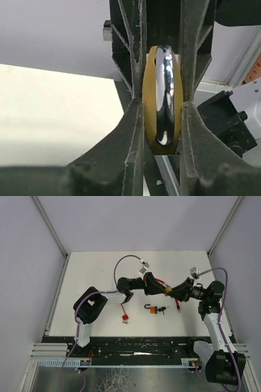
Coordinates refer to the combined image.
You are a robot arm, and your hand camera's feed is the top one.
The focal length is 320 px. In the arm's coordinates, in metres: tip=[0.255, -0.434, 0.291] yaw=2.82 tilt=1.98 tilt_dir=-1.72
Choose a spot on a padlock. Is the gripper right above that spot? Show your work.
Padlock: at (163, 98)
Going straight down, the gripper lands at: (162, 106)
Gap right in the picture: about -0.004 m
Gap up in the picture: about -0.016 m, after correcting for the viewing angle (in raw pixels, the point is above the landing spot)
Picture right, in the arm's axes = (cos(yaw), sin(yaw)) = (cos(2.82), sin(2.82)) = (-0.949, 0.316)
Picture up, in the arm's axes = (-sin(yaw), cos(yaw)) = (-0.316, -0.949)
Move = gap right * picture right + gap up * picture up = -0.004 * (-0.949, 0.316) + (-0.016) * (-0.316, -0.949) = (0.009, 0.014) m
Goal = tip + move = (0.255, -0.434) + (0.009, 0.014) = (0.264, -0.420) m
Length of the move = sqrt(0.009^2 + 0.014^2) = 0.017 m
Lined up (within 0.02 m)? 0.017 < 0.02, so yes
